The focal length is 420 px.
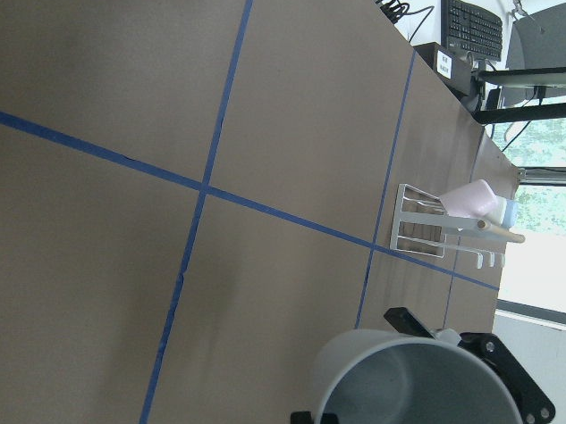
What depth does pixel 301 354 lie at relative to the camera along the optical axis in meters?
0.65

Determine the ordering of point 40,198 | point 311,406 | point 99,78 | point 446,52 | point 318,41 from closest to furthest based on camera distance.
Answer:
point 311,406 < point 40,198 < point 99,78 < point 318,41 < point 446,52

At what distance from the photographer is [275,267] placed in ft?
1.94

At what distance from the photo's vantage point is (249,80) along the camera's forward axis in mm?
528

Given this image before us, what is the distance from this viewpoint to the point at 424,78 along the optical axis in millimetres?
857

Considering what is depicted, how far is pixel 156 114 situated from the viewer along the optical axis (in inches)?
17.40

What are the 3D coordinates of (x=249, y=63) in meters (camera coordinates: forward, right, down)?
(0.526, -0.042, -0.187)

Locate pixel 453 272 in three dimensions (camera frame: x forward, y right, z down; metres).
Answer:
(1.057, 0.435, 0.155)

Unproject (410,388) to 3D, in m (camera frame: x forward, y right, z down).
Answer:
(0.282, 0.087, 0.121)

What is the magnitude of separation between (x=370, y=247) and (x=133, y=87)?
0.50 meters

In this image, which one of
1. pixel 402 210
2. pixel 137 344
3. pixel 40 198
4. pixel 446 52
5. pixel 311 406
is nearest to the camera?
pixel 311 406

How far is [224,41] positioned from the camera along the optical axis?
1.627 feet

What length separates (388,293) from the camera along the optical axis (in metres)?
0.82

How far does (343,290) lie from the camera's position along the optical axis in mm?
715

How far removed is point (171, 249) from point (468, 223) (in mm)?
512

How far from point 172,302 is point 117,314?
0.06m

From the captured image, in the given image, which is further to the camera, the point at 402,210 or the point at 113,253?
the point at 402,210

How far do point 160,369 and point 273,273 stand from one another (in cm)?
19.4

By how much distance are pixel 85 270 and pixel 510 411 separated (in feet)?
1.20

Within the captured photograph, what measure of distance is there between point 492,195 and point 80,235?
66.7 centimetres

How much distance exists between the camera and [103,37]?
39.6 cm

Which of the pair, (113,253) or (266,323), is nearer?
(113,253)

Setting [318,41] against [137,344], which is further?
[318,41]
